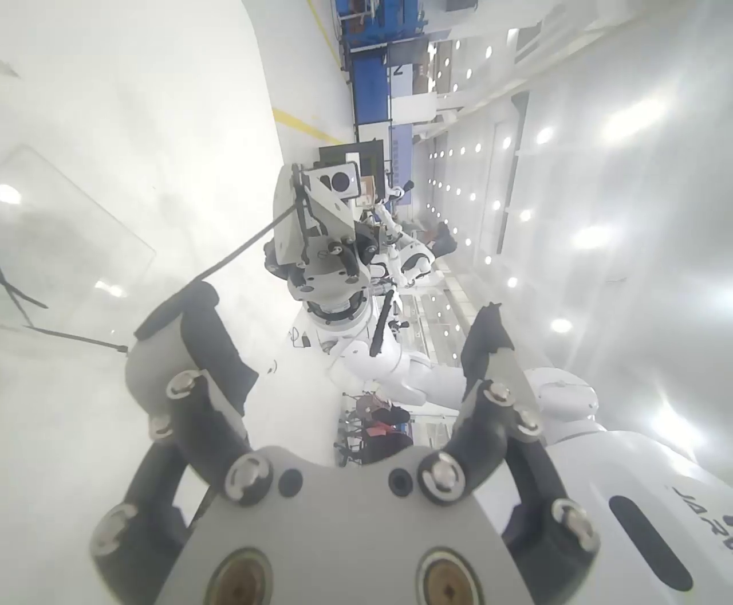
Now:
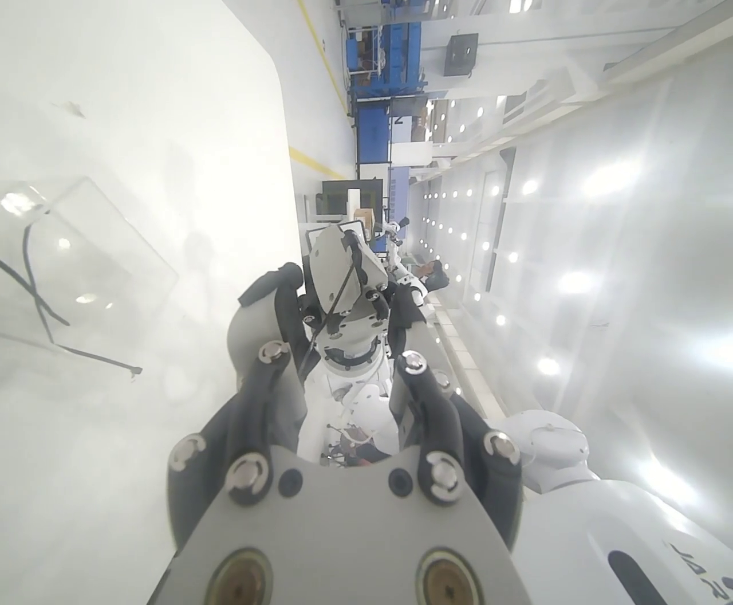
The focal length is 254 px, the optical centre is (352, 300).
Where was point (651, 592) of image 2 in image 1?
[651, 532]
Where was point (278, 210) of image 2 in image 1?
[265, 178]
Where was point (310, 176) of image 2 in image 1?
[305, 143]
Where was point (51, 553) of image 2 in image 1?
[63, 518]
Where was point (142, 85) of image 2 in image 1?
[82, 34]
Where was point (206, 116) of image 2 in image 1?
[167, 71]
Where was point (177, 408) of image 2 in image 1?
hidden
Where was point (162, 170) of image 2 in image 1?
[123, 135]
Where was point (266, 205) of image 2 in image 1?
[251, 172]
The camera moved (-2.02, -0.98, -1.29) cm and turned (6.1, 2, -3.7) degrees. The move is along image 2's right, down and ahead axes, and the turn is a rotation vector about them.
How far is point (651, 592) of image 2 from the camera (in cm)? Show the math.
In image 1: (651, 532)
Lens distortion: small
With the camera's turn undone = (651, 532) rotated by (-6.1, -2, 3.7) degrees = (646, 597)
Parallax in x = 646 - 651 = -5 px, too small to triangulate
Estimated depth ≈ 24.5 cm
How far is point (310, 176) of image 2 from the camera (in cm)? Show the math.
In image 1: (305, 143)
Lens distortion: small
With the camera's turn undone = (305, 143) rotated by (-6.1, -2, 3.7) degrees = (308, 175)
Parallax in x = 308 - 310 = -2 px, too small to triangulate
Estimated depth ≈ 301.3 cm
